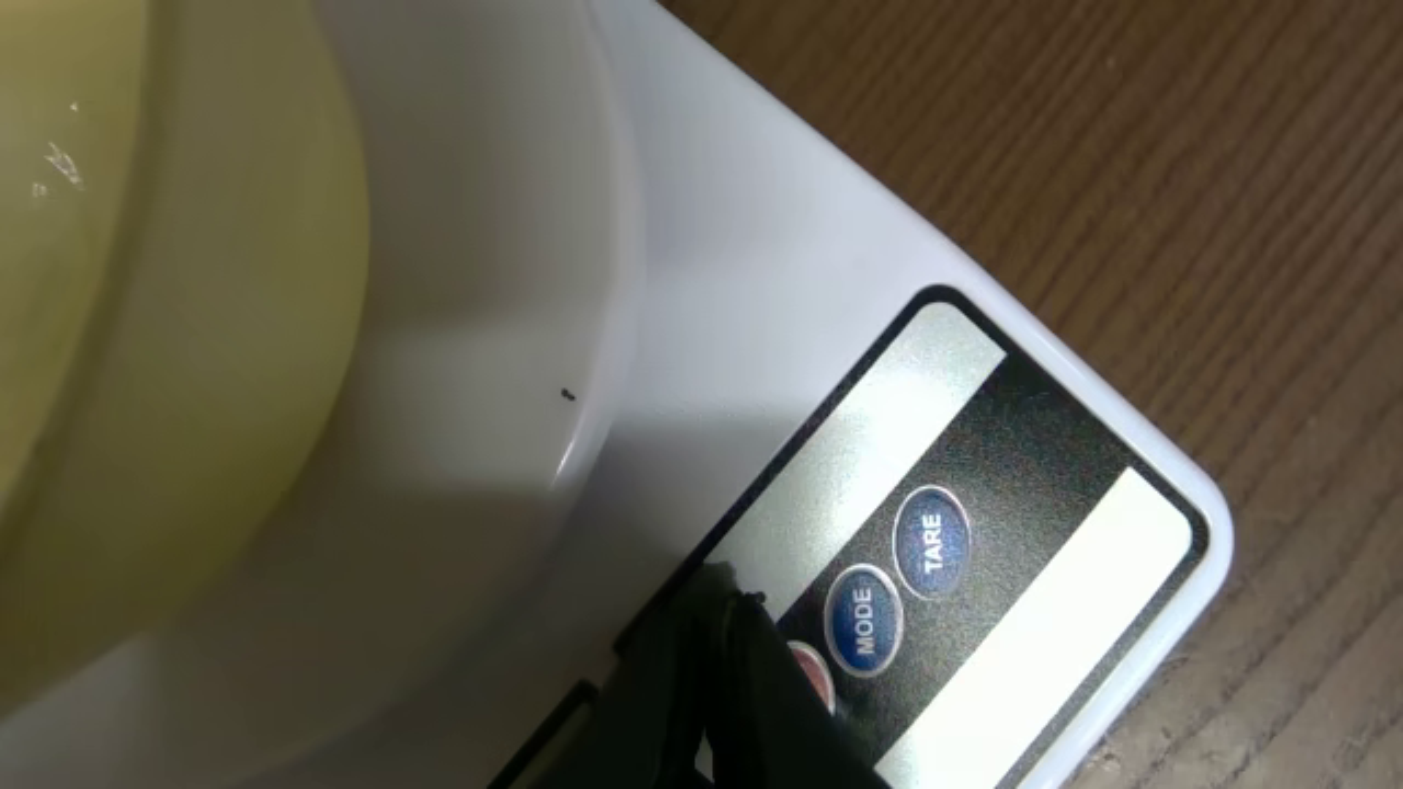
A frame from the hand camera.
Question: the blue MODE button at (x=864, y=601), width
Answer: 0.4in.

